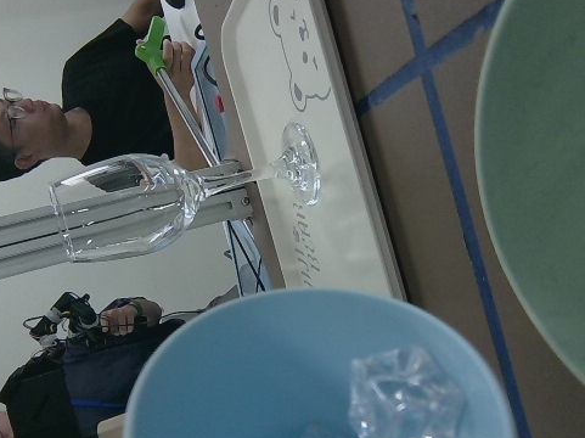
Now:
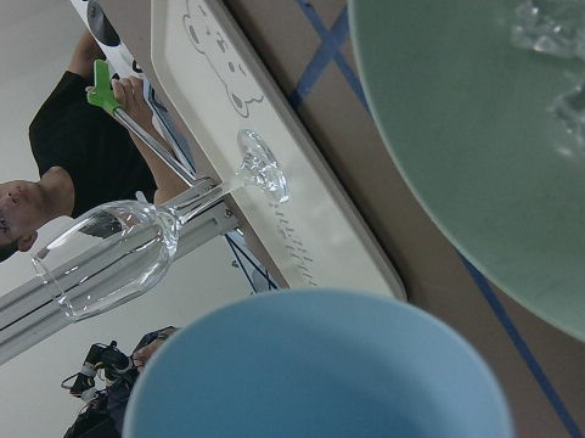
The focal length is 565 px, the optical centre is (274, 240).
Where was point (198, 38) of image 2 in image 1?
[280, 20]
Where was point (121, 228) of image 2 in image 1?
[143, 182]
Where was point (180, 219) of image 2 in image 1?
[205, 191]
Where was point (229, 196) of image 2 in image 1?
[253, 184]
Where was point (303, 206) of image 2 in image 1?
[330, 214]
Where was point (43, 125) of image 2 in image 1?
[80, 64]
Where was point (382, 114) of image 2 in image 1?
[483, 137]
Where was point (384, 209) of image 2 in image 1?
[419, 239]
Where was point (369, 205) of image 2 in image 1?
[403, 230]
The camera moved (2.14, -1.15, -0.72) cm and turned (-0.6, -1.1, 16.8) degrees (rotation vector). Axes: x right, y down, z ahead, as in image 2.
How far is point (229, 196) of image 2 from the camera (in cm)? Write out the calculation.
Same point in image 1: (253, 184)
Lens distortion: small
Corrected for the turn = (253, 184) rotated by (0.6, 1.1, -16.8) degrees = (248, 185)
Parallax in x = 248 − 229 = 19 px
Pixels from centre = 248 − 274 = -26 px
Depth = (focal length × move right − pixels from centre × move ahead) ÷ parallax = (565 × 2.14 − (-26) × (-0.72)) ÷ 19 = (1209.1 − 18.72) ÷ 19 = 1190.38 ÷ 19 = 62.7 cm
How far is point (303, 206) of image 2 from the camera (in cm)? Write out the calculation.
Same point in image 1: (330, 214)
Lens distortion: small
Corrected for the turn = (330, 214) rotated by (0.6, 1.1, -16.8) degrees = (330, 191)
Parallax in x = 330 − 303 = 27 px
Pixels from centre = 330 − 274 = 56 px
Depth = (focal length × move right − pixels from centre × move ahead) ÷ parallax = (565 × 2.14 − 56 × (-0.72)) ÷ 27 = (1209.1 − (-40.32)) ÷ 27 = 1249.42 ÷ 27 = 46.3 cm
